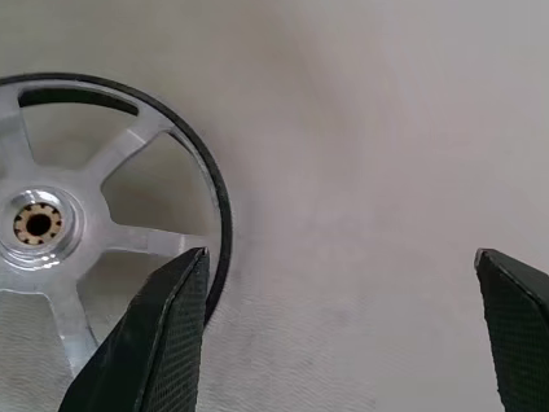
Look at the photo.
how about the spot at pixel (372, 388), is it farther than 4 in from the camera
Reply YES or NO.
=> YES
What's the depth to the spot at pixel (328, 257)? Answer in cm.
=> 15.6 cm
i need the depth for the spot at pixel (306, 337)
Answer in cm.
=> 15.0 cm
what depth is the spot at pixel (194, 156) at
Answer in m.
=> 0.148 m
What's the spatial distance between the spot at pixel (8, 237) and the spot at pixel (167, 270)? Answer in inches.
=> 2.0 in
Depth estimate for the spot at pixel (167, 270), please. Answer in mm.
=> 95 mm
